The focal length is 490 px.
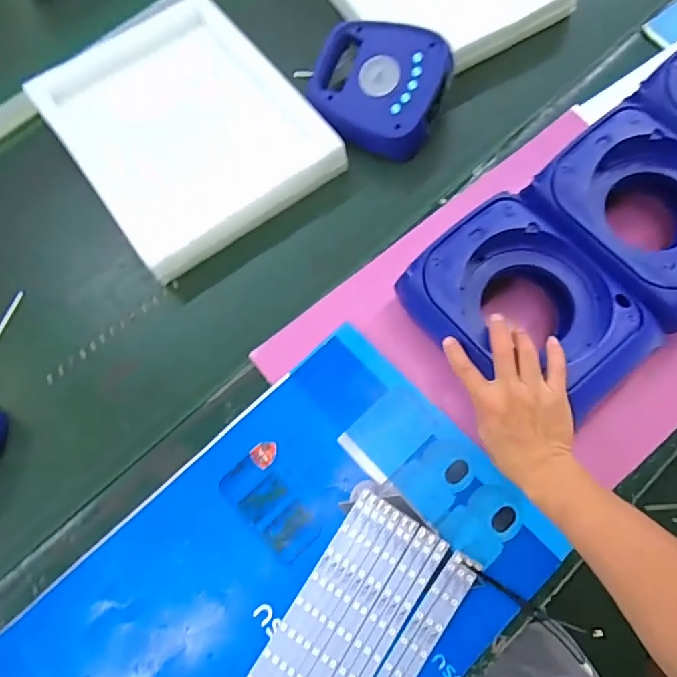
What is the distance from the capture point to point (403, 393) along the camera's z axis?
540mm

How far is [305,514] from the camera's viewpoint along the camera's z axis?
1.686ft

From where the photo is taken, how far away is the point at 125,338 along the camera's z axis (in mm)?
600

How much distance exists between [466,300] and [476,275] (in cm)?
2.9

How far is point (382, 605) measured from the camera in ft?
1.55

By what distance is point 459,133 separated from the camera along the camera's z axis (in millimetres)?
648

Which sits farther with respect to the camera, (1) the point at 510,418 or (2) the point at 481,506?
(2) the point at 481,506

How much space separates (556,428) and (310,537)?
0.27m

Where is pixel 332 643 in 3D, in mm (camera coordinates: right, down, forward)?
(-5, 297, 465)

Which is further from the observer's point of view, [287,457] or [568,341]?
[287,457]

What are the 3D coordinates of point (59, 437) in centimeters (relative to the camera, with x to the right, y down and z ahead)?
(-31.7, 11.3, 57.3)

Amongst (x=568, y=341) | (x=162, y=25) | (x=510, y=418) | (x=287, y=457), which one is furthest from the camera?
(x=162, y=25)

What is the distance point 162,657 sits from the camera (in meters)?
0.48

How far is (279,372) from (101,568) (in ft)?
0.88

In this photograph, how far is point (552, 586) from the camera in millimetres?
465

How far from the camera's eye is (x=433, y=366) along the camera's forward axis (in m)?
0.54

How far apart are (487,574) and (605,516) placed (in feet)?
0.54

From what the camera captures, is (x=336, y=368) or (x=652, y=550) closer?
(x=652, y=550)

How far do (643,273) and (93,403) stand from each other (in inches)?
24.15

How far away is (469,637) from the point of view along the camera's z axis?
457 mm

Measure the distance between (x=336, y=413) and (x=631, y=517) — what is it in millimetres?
300

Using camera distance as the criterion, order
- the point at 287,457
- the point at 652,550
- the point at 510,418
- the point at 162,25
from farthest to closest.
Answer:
the point at 162,25 → the point at 287,457 → the point at 510,418 → the point at 652,550

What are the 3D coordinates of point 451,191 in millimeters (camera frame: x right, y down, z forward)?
(144, -185, 622)
